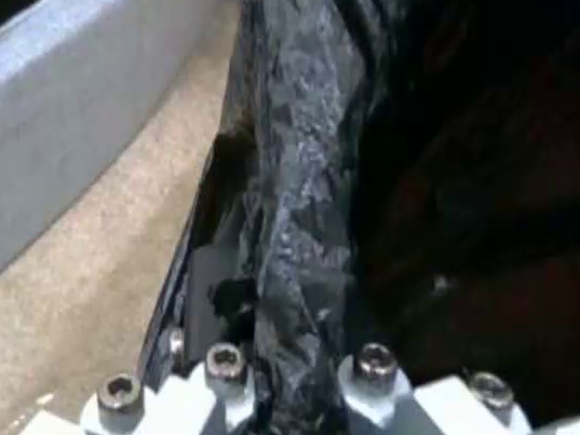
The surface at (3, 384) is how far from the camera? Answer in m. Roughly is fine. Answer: around 0.47 m
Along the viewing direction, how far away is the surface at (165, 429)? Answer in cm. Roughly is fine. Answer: around 8 cm
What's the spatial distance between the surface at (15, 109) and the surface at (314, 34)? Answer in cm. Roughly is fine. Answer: around 43 cm
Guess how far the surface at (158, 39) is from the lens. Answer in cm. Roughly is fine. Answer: around 65 cm
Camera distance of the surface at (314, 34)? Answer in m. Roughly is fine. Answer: around 0.13 m
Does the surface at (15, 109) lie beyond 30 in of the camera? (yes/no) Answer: no
